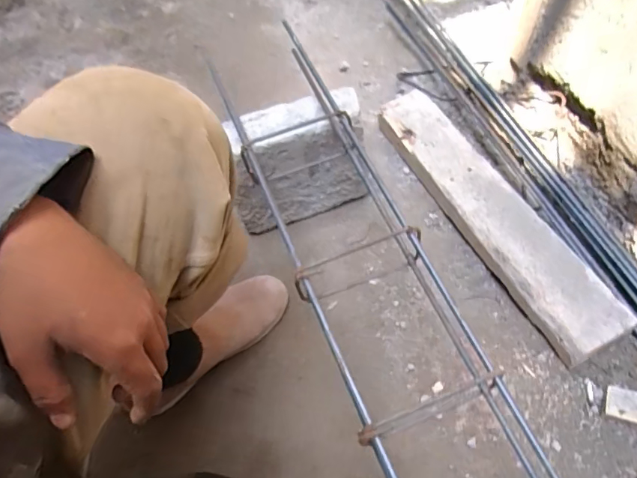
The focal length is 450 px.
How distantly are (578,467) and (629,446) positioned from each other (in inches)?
2.96

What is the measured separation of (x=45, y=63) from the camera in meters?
1.133

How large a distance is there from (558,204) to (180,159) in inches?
24.23

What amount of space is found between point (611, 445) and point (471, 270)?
1.018 ft

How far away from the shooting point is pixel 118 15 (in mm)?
1203

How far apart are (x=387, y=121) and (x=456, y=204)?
8.96 inches

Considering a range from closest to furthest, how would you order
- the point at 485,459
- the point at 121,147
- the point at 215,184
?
1. the point at 121,147
2. the point at 215,184
3. the point at 485,459

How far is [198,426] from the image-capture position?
0.657 m

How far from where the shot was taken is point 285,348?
70.3cm

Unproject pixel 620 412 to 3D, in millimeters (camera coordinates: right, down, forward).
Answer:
(401, 230, 545)

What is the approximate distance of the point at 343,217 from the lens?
80.8cm

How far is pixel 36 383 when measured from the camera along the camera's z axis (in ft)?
0.965

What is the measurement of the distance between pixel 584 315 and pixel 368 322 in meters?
0.312

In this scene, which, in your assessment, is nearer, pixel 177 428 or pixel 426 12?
pixel 177 428

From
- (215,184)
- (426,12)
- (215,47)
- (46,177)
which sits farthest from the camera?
(215,47)

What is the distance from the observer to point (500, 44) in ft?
3.634

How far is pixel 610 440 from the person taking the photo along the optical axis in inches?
21.52

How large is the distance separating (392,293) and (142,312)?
468mm

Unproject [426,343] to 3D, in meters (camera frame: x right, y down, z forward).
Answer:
(0.168, 0.159, 0.666)

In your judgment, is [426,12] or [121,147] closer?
[121,147]

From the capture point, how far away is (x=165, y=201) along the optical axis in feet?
1.191

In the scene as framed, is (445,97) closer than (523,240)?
No

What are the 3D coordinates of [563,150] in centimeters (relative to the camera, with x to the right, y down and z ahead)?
(43.0, -15.4, 73.4)
